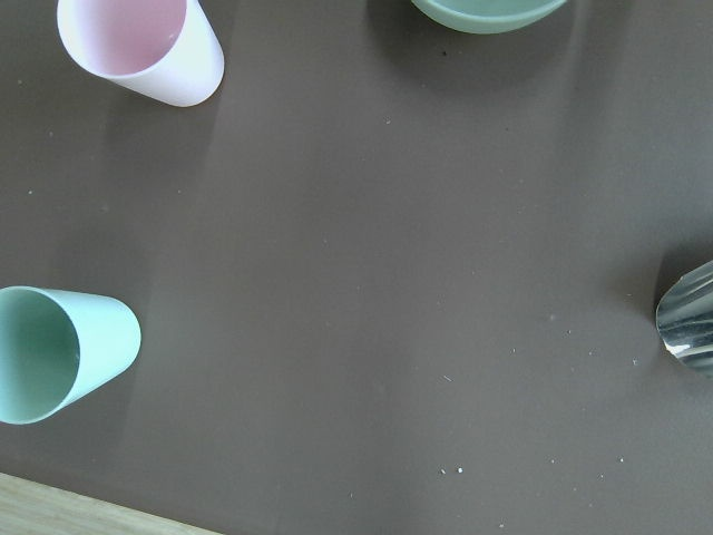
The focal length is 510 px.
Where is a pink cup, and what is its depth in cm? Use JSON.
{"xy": [154, 47], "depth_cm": 35.8}
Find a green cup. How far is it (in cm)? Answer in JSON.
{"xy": [65, 340], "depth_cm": 36.0}
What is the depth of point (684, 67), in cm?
32.6
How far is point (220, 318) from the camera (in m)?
0.356
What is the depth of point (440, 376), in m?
0.340
